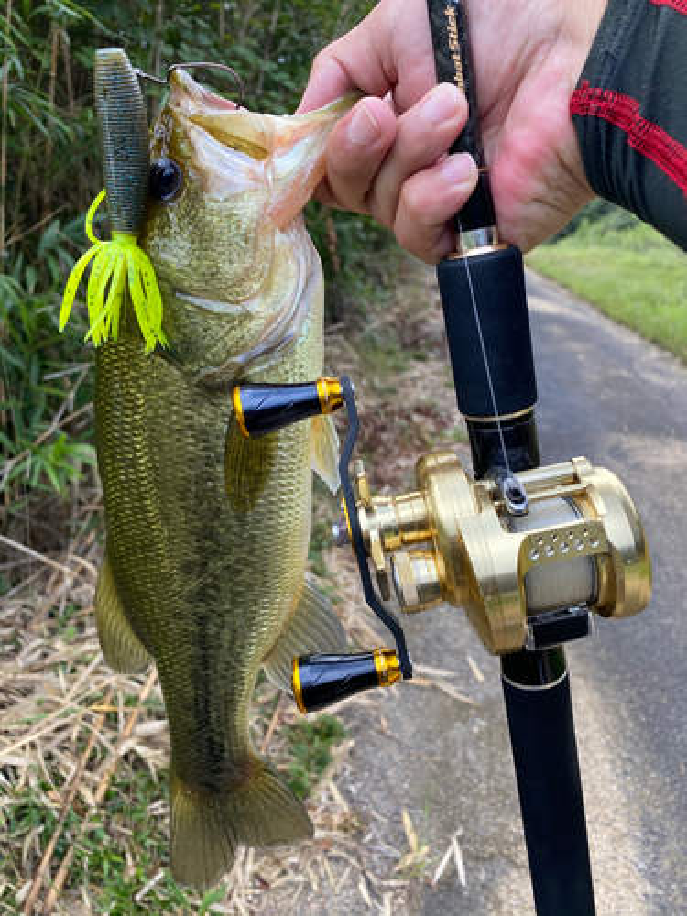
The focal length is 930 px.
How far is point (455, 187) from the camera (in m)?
0.29
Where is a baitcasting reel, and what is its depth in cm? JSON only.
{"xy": [466, 546], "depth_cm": 25.4}
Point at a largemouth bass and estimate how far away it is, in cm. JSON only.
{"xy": [196, 460], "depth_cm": 34.9}
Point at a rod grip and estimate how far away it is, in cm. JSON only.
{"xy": [495, 332], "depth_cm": 29.2}
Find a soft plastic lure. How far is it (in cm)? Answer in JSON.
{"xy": [123, 213], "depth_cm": 32.4}
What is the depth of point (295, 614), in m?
0.37
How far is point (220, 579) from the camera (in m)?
0.36
